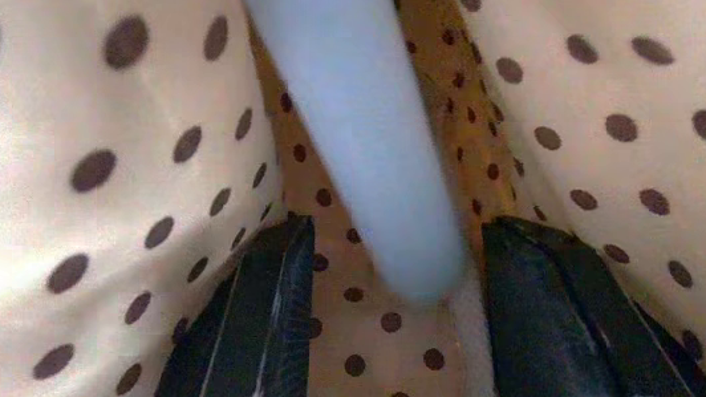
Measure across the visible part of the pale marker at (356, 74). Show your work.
Actual size ~ 1.7 cm
Endpoints: (289, 94), (409, 59)
Size in the image = sqrt((409 - 289)**2 + (94 - 59)**2) = 125 px
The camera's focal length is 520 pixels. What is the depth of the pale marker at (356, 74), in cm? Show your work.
Depth = focal length * actual size / size in the image = 520 * 1.7 / 125 = 7.1 cm
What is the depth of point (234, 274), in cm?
7.9
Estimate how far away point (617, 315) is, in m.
0.066
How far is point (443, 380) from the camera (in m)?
0.097
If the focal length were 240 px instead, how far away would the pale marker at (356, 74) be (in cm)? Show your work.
Depth = focal length * actual size / size in the image = 240 * 1.7 / 125 = 3.3 cm
